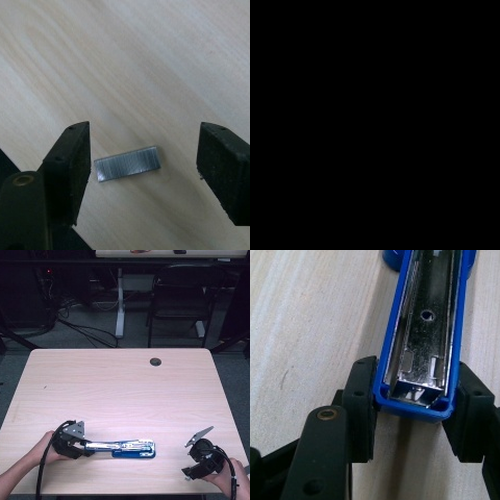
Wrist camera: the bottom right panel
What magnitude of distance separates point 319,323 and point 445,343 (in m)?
0.067

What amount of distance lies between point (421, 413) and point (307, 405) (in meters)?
0.056

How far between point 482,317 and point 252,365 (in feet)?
0.386

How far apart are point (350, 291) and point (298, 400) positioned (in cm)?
6.3

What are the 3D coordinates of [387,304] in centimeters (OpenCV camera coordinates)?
(0.7, -3.7, 12.8)

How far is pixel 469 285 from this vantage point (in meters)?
0.133

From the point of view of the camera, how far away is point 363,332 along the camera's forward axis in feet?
0.402

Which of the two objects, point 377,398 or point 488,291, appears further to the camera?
point 488,291

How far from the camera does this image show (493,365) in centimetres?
11.9

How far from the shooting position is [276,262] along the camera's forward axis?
134 mm

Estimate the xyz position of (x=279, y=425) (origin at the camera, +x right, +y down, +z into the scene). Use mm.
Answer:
(-41, 22, 108)

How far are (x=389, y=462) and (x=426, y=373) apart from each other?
0.153ft

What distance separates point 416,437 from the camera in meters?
0.107

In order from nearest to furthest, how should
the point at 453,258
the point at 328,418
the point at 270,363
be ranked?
1. the point at 328,418
2. the point at 453,258
3. the point at 270,363

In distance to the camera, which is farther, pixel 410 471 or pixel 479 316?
pixel 479 316

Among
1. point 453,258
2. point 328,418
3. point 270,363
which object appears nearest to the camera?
point 328,418

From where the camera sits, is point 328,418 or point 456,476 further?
point 456,476

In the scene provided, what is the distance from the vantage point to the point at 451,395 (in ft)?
0.252

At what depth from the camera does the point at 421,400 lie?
81mm

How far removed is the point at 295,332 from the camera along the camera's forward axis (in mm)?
122

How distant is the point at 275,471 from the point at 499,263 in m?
0.153

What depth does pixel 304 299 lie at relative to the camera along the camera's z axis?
12.8 cm

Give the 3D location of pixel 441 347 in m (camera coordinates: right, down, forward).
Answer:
(0.023, -0.010, 0.083)
